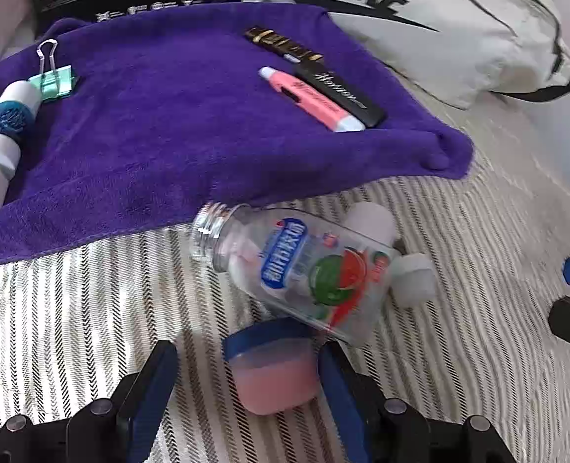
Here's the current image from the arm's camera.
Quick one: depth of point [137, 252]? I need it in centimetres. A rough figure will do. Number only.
14
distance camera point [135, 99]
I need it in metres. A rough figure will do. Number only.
0.18
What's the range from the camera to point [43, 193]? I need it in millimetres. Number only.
102
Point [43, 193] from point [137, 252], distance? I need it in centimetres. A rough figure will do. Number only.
6
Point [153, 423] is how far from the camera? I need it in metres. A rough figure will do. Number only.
0.07
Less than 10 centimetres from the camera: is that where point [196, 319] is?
No
